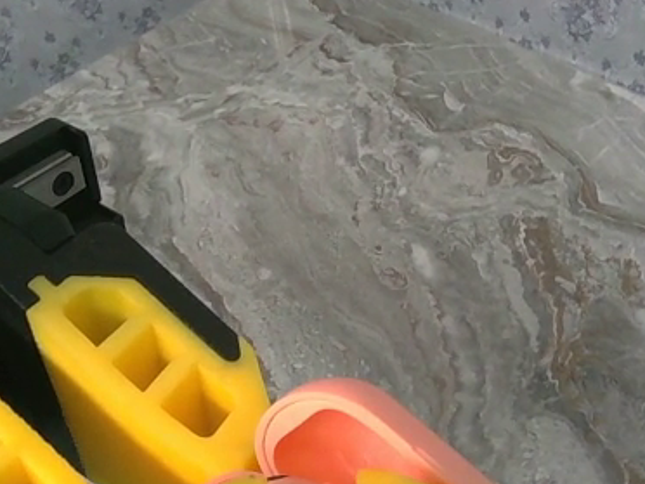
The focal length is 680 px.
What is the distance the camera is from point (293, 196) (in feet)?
1.776

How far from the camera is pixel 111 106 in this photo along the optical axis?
652 mm

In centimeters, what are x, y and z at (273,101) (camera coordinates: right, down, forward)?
(-4.6, -12.9, 62.5)

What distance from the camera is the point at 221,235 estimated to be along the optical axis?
523 mm

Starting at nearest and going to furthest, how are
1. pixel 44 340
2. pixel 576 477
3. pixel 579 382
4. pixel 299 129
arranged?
pixel 44 340 < pixel 576 477 < pixel 579 382 < pixel 299 129

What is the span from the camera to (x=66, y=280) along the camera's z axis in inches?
4.67

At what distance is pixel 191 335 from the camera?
0.118 m

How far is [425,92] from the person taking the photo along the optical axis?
60.9 centimetres

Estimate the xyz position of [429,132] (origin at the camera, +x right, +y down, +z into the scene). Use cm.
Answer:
(8.9, -9.2, 57.3)

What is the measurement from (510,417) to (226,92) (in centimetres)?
40.1

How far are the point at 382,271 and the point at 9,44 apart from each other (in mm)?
492

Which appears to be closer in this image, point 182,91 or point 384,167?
point 384,167

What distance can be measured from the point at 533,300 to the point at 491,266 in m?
0.039

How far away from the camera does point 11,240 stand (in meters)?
0.122

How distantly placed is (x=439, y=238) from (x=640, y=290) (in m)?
0.137

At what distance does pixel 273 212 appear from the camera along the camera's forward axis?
53.2cm

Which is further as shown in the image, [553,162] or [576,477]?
[553,162]

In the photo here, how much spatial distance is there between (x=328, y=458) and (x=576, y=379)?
35.4cm

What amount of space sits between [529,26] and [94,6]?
0.466m

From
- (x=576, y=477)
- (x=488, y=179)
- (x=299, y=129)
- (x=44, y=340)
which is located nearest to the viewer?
(x=44, y=340)

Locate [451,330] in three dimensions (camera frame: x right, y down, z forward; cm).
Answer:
(8.4, 5.8, 44.4)

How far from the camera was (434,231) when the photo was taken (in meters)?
0.501
